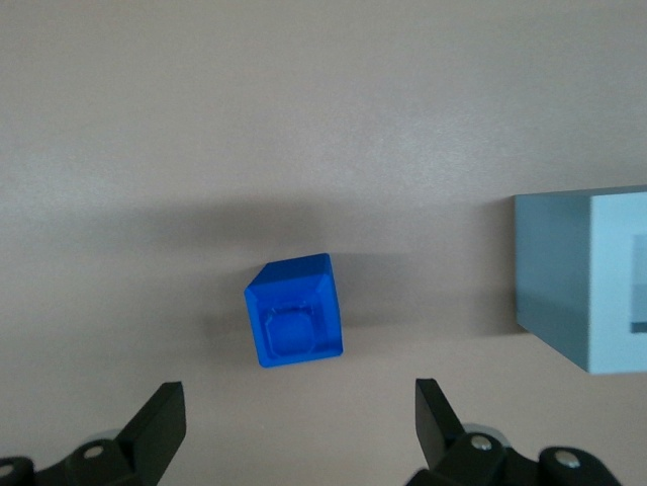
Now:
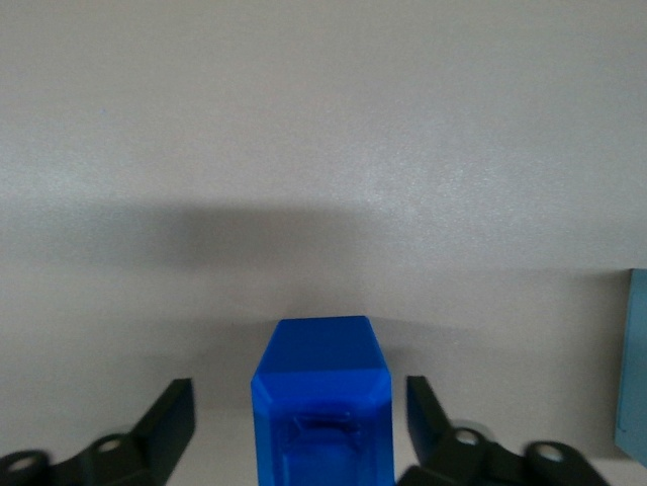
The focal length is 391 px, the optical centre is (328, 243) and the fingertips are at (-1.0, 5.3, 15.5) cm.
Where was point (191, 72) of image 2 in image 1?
[178, 92]
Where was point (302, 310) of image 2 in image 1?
[281, 254]
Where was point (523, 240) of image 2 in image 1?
[433, 184]
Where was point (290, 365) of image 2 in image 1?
[269, 280]
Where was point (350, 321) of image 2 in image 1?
[314, 256]
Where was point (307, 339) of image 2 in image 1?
[283, 269]
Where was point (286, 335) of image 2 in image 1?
[268, 268]
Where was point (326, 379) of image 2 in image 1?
[291, 283]
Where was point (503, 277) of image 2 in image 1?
[423, 213]
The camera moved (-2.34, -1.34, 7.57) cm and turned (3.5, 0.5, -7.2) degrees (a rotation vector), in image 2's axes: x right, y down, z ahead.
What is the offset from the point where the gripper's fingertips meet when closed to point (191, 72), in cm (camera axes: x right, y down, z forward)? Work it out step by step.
Match in image 1: (178, 92)
Lens distortion: small
Corrected for the turn = (178, 92) rotated by (-3.5, -0.5, 7.2) degrees = (196, 101)
Disparity in y = 101 - 72 = 29 px
Pixels from centre = 101 - 243 = -142 px
Depth = (focal length * move down - pixels from centre * move ahead) / disparity = (391 * (-1.34) - (-142) * 7.57) / 29 = (-523.94 - (-1074.94)) / 29 = 551 / 29 = 19.0 cm
Right of the camera = (x - centre x) * depth / focal length = (191 - 328) * 19.0 / 391 = -6.7 cm
Down from the camera = (y - centre y) * depth / focal length = (72 - 243) * 19.0 / 391 = -8.3 cm
From the fingertips = (right, down, depth) - fingertips = (-6.7, -8.3, 19.0) - (-1.0, 5.3, 15.5) = (-5.7, -13.6, 3.5) cm
Between the fingers? no
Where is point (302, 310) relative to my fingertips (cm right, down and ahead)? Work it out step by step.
Match in image 1: (281, 254)
Lens distortion: small
Corrected for the turn = (281, 254) rotated by (-3.5, -0.5, 7.2) degrees = (275, 272)
Disparity in y = 272 - 310 = -38 px
Pixels from centre = 272 - 243 = 29 px
Depth = (focal length * move down - pixels from centre * move ahead) / disparity = (391 * (-1.34) - 29 * 7.57) / (-38) = (-523.94 - 219.53) / (-38) = -743.47 / (-38) = 19.6 cm
Right of the camera = (x - centre x) * depth / focal length = (302 - 328) * 19.6 / 391 = -1.3 cm
Down from the camera = (y - centre y) * depth / focal length = (310 - 243) * 19.6 / 391 = 3.4 cm
From the fingertips = (right, down, depth) - fingertips = (-1.3, 3.4, 19.6) - (-1.0, 5.3, 15.5) = (-0.3, -1.9, 4.1) cm
Between the fingers? no
